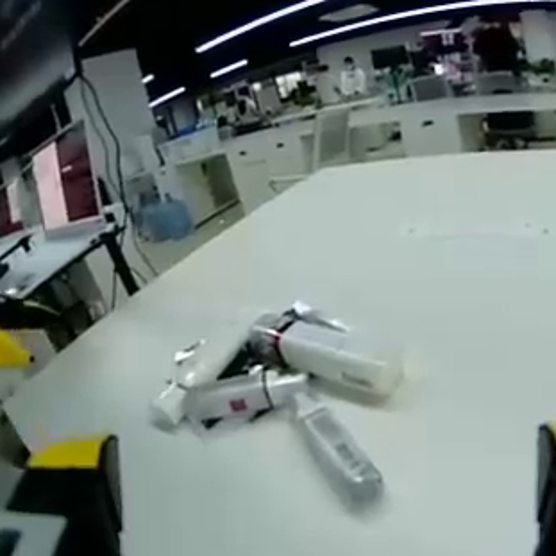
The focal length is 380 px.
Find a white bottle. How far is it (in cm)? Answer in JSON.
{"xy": [344, 358], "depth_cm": 32.7}
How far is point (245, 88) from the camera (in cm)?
508.5
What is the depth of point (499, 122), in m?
2.868
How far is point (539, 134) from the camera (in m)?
2.792
